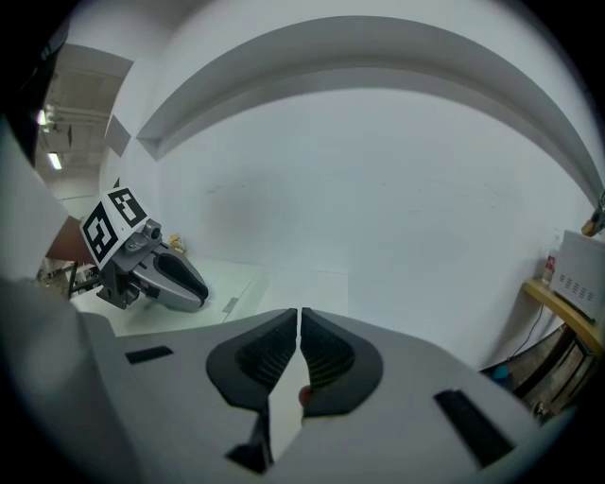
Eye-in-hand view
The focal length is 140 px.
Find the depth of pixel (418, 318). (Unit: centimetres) 38.7
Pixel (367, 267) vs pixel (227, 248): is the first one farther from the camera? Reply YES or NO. NO.
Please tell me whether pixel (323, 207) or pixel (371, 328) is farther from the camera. pixel (323, 207)
